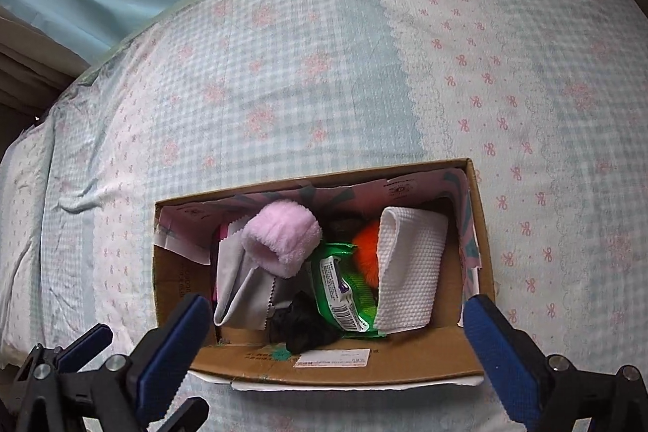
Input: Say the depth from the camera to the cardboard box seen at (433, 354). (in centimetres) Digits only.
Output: 22.6
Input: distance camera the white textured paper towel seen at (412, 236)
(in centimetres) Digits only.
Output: 25.5
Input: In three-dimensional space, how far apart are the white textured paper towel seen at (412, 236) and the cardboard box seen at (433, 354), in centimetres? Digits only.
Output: 10.4
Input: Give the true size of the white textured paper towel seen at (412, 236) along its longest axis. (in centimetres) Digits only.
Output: 10.8
